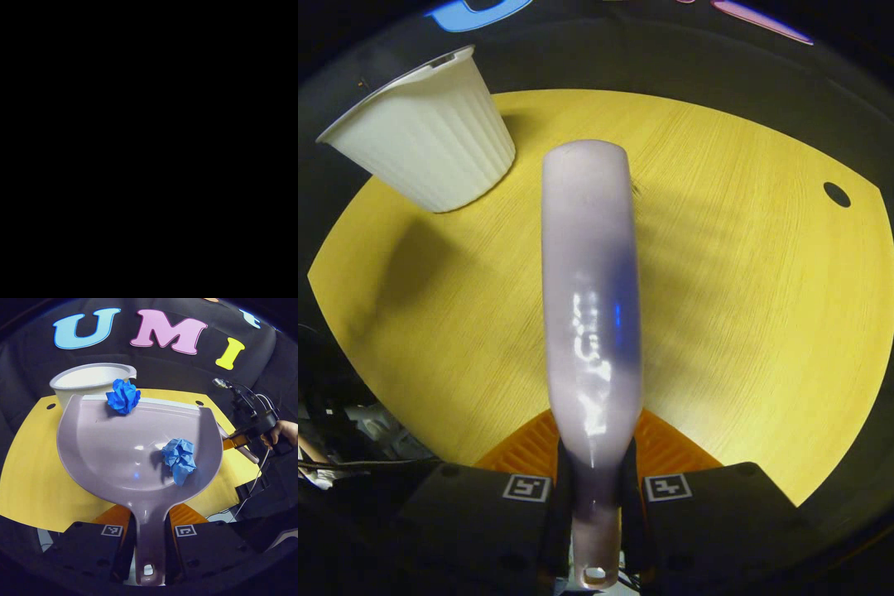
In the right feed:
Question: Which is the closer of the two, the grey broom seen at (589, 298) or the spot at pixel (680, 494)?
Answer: spot at pixel (680, 494)

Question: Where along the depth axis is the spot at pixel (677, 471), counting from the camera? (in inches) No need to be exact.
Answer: 3

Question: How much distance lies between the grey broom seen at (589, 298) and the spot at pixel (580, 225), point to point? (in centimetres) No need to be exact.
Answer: 3

